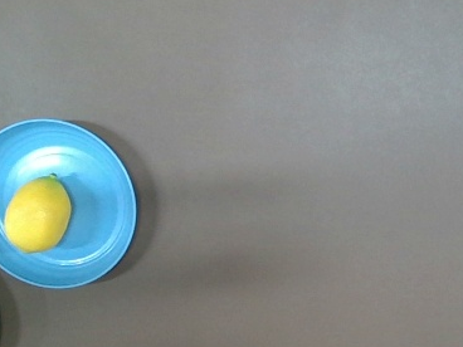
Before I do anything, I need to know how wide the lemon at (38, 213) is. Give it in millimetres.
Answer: 78 mm
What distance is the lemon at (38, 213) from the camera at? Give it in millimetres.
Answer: 510 mm
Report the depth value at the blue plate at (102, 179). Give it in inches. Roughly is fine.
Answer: 22 in
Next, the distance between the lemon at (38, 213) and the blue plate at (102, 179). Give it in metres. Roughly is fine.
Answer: 0.08 m
